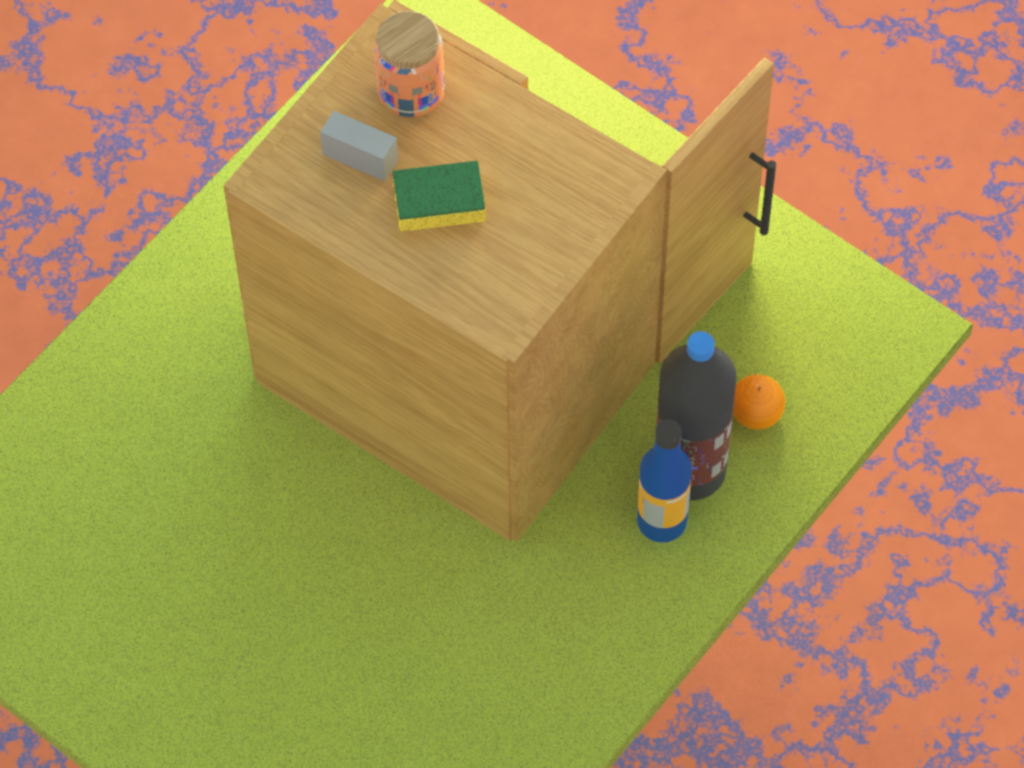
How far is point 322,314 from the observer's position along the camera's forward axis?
12.371 feet

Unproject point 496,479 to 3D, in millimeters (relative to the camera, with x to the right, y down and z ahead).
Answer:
(-18, 110, 3834)

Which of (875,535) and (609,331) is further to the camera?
(875,535)

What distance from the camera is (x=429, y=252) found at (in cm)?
362.8

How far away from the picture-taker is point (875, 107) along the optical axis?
5197 mm

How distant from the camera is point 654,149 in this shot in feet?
13.830

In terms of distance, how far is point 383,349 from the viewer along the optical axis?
374.1 cm

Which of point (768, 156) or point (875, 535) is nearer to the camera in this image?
point (875, 535)

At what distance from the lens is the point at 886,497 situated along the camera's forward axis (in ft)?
15.994

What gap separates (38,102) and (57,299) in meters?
0.361

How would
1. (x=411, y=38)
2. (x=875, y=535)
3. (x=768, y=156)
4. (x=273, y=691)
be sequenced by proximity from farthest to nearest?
1. (x=768, y=156)
2. (x=875, y=535)
3. (x=273, y=691)
4. (x=411, y=38)

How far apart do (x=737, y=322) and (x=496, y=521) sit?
0.414 metres

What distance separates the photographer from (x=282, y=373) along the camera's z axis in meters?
3.986

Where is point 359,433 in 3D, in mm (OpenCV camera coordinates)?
(-183, 59, 3984)

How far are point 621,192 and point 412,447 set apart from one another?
0.451 m

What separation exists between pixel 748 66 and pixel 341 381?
1.544m

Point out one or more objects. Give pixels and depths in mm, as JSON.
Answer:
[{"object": "block", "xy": [359, 146], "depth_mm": 3638}, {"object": "sponge", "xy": [439, 195], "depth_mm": 3625}]

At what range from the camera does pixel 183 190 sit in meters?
5.135
